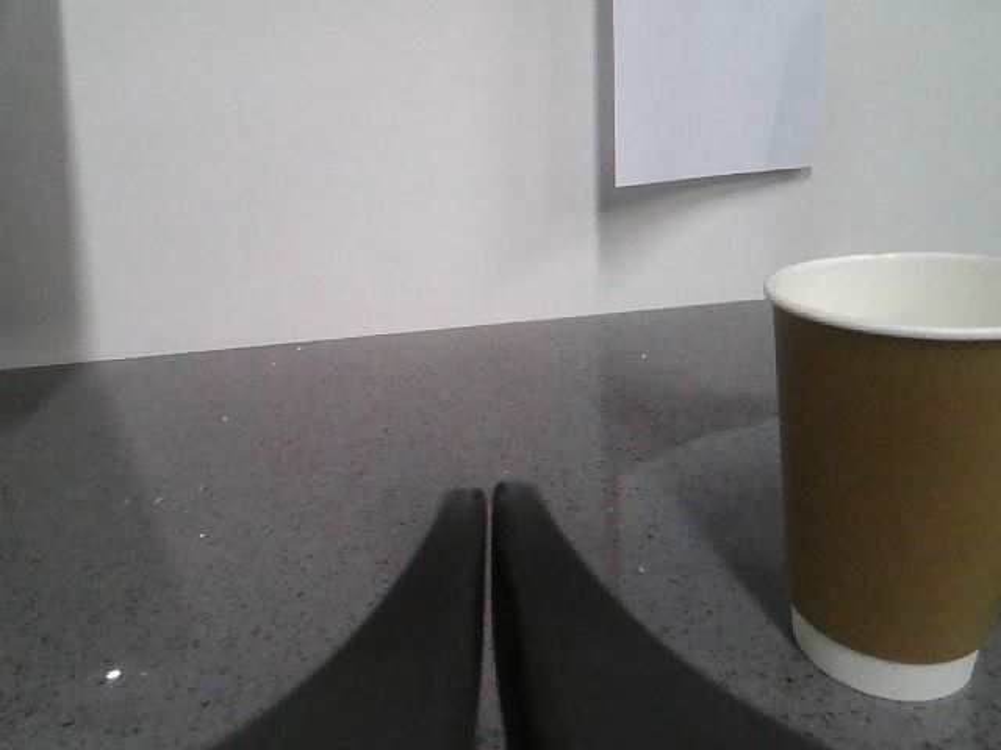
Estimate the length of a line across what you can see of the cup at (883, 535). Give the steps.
True span ≈ 14.8 cm
Edges: (883, 255), (883, 696)
Apparent span = 696 - 255 = 441 px
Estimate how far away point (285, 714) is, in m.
0.06
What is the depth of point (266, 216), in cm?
62.6
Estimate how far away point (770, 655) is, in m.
0.27
